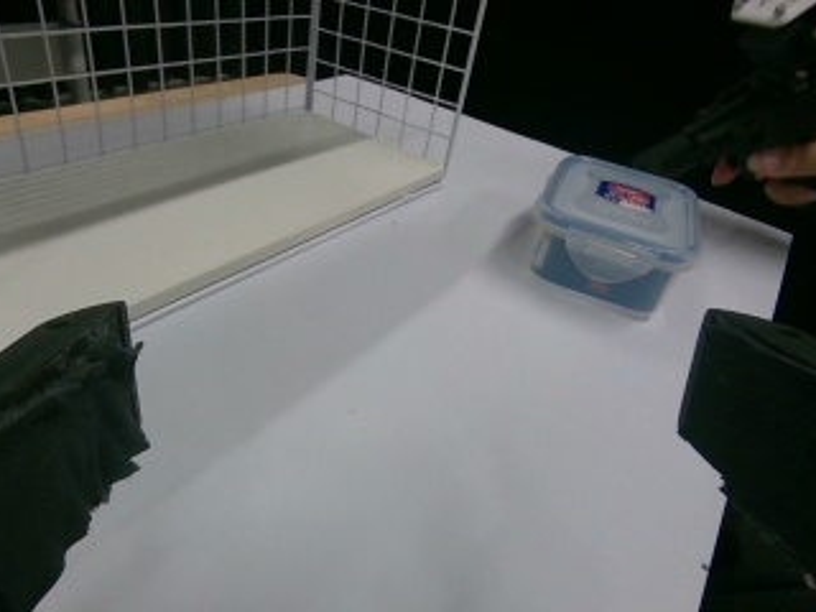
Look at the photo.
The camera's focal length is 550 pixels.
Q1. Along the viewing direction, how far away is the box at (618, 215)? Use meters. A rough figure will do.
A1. 0.33m.

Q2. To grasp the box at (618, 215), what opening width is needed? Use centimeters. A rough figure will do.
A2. 9cm.

